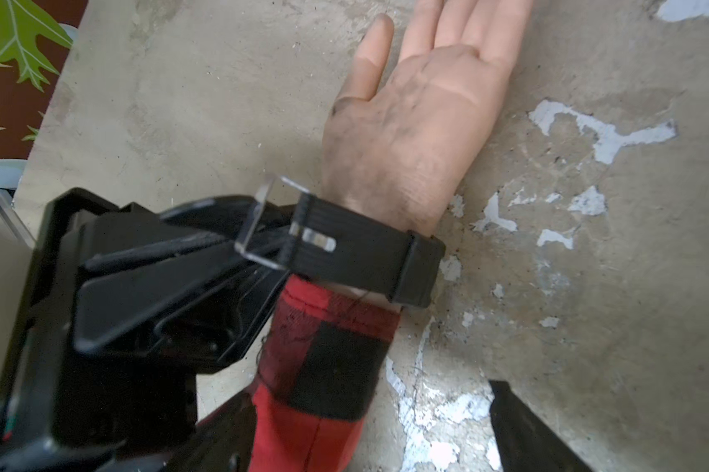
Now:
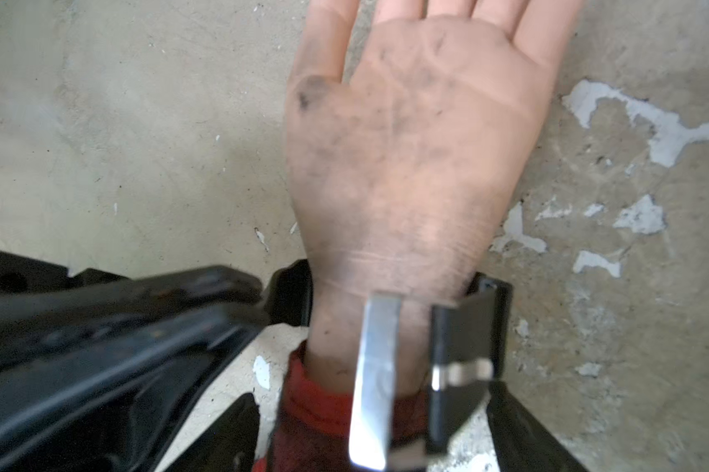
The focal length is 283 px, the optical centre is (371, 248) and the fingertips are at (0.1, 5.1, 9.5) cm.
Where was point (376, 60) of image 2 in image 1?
[388, 84]
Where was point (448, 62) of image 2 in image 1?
[427, 73]
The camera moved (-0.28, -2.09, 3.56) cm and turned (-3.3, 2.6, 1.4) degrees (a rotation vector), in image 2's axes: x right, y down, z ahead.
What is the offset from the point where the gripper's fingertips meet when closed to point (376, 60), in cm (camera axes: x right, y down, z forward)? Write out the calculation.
In image 1: (388, 84)
Lens distortion: small
With the camera's turn undone = (388, 84) rotated by (3.3, -2.6, -1.4) degrees = (371, 61)
Shift in x = 371 - 376 = -5 px, too small to triangulate
Estimated depth ~ 9.8 cm
Right of the camera ~ 0.1 cm
Down from the camera ~ -6.1 cm
From the fingertips = (right, down, depth) - fingertips = (0.1, -6.1, 9.8) - (0.1, 5.1, 9.5) = (0.0, -11.2, 0.3) cm
Would closing now pinch that exact spot? no
